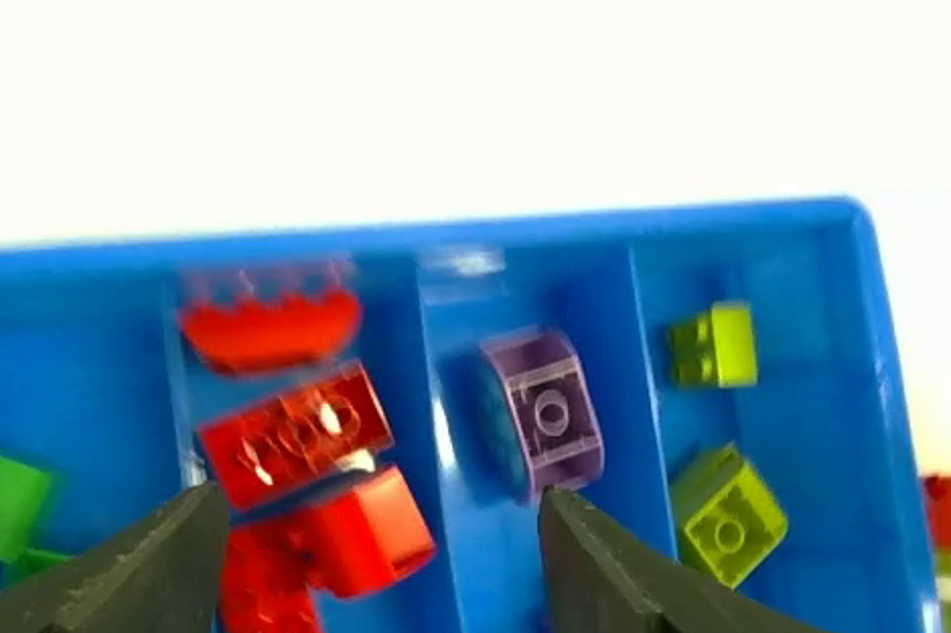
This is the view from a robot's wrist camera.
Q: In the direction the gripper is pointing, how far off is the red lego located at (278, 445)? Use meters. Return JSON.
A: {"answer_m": 0.092}
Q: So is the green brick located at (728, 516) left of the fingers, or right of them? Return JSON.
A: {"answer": "right"}
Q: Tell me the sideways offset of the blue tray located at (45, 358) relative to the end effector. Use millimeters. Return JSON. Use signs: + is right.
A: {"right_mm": -128}
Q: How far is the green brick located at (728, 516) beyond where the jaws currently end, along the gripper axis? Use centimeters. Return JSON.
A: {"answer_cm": 8.6}
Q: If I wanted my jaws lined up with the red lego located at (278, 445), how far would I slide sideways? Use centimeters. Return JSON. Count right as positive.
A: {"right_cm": -4.2}
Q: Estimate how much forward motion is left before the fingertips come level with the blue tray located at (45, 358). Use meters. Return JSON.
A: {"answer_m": 0.120}
